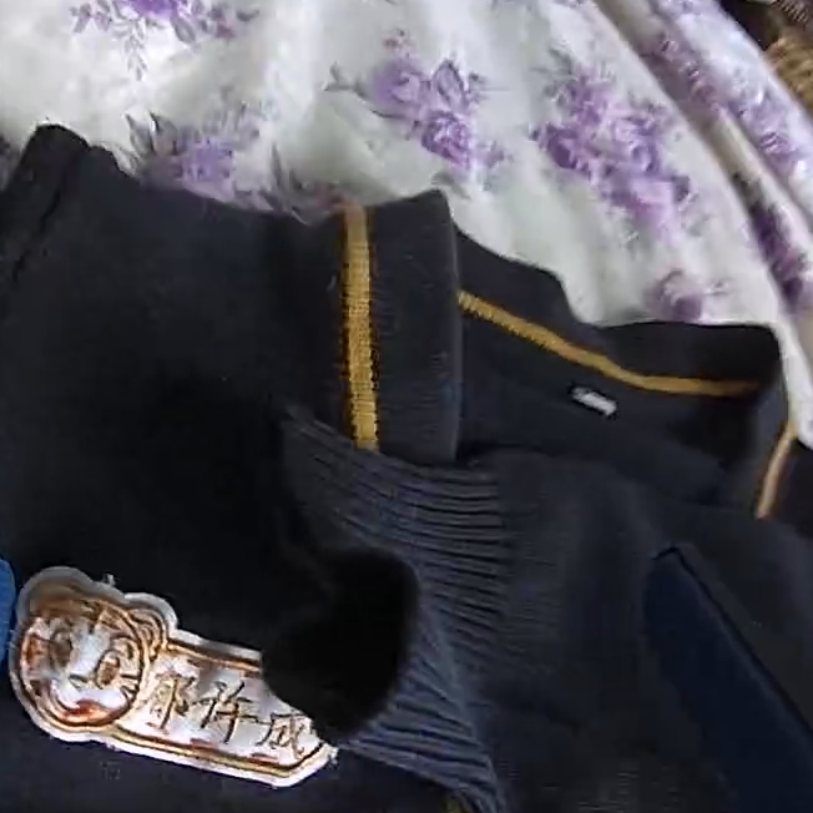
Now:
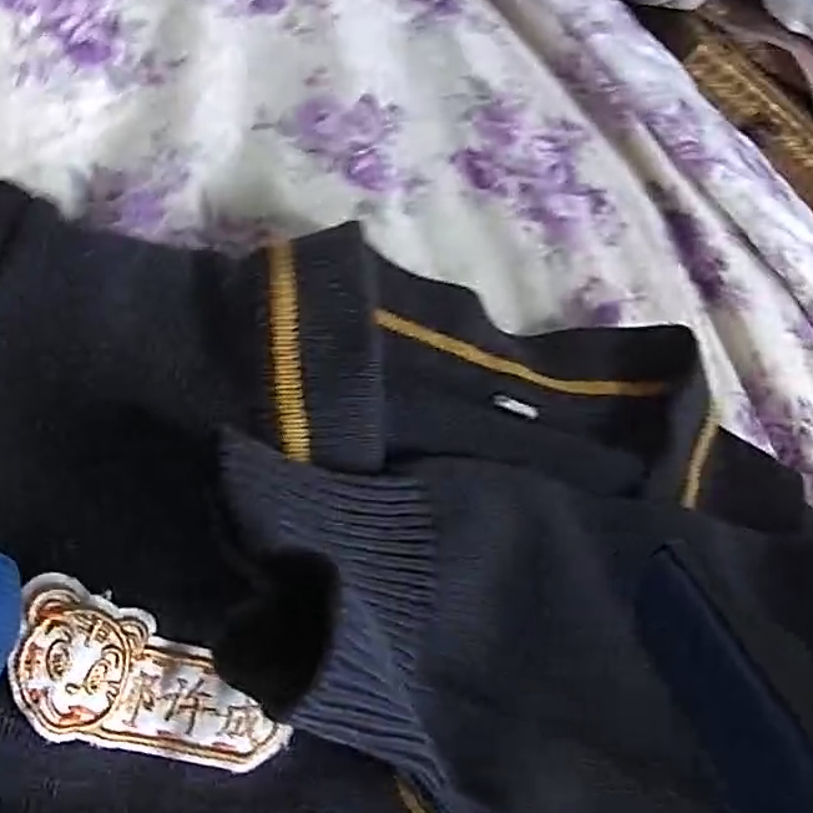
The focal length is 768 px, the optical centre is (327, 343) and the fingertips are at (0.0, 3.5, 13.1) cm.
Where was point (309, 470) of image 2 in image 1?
[380, 459]
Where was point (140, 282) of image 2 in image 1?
[203, 243]
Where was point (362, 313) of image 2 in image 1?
[441, 291]
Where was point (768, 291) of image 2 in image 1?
out of view
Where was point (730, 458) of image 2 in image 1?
[801, 467]
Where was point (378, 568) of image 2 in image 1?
[448, 570]
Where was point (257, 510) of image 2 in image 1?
[323, 502]
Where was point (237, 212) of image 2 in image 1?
[309, 176]
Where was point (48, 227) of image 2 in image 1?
[104, 179]
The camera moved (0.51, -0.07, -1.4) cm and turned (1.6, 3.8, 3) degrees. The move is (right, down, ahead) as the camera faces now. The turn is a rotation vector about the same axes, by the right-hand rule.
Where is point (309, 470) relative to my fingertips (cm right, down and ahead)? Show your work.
Match in image 1: (380, 459)
Lens distortion: small
Corrected for the turn = (380, 459) rotated by (-1.6, -3.8, -3) degrees = (336, 479)
Disparity in x = 336 - 309 = 27 px
Pixels from centre = 336 - 327 = 9 px
Depth = (focal length × move right - pixels from centre × move ahead) / disparity = (768 × 0.51 - 9 × (-1.4)) / 27 = (391.68 - (-12.6)) / 27 = 404.28 / 27 = 15.0 cm
Right of the camera = (x - centre x) × depth / focal length = (309 - 327) × 15.0 / 768 = -0.4 cm
Down from the camera = (y - centre y) × depth / focal length = (470 - 343) × 15.0 / 768 = 2.5 cm
From the fingertips = (right, down, depth) - fingertips = (-0.4, 2.5, 15.0) - (0.0, 3.5, 13.1) = (-0.4, -1.0, 1.9) cm
Between the fingers? no
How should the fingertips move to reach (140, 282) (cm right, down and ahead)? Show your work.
Match in image 1: (203, 243)
Lens distortion: small
Corrected for the turn = (203, 243) rotated by (-1.6, -3.8, -3) degrees = (146, 272)
Disparity in y = 272 - 282 = -10 px
Pixels from centre = 272 - 343 = -71 px
Depth = (focal length × move down - pixels from centre × move ahead) / disparity = (768 × (-0.07) - (-71) × (-1.4)) / (-10) = (-53.76 - 99.4) / (-10) = -153.16 / (-10) = 15.3 cm
Right of the camera = (x - centre x) × depth / focal length = (140 - 327) × 15.3 / 768 = -3.7 cm
Down from the camera = (y - centre y) × depth / focal length = (282 - 343) × 15.3 / 768 = -1.2 cm
From the fingertips = (right, down, depth) - fingertips = (-3.7, -1.2, 15.3) - (0.0, 3.5, 13.1) = (-3.7, -4.7, 2.2) cm
Between the fingers? no
